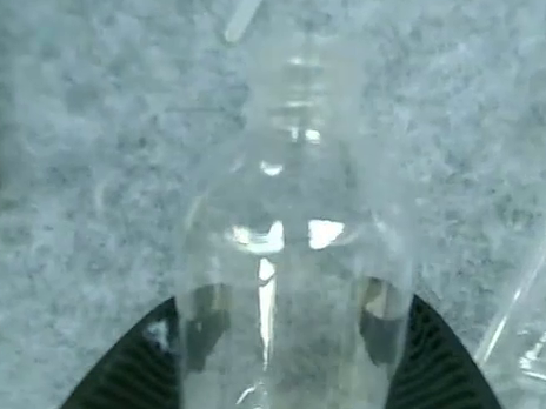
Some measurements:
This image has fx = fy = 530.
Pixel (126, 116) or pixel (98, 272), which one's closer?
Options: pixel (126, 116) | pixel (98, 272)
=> pixel (126, 116)
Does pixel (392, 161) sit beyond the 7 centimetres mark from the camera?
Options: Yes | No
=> Yes
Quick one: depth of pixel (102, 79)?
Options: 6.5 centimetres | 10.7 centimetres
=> 10.7 centimetres
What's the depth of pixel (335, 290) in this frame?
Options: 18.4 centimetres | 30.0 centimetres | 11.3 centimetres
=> 11.3 centimetres
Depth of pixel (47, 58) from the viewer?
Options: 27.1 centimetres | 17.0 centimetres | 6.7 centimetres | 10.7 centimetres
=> 10.7 centimetres
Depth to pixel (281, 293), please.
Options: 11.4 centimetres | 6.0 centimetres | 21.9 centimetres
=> 11.4 centimetres
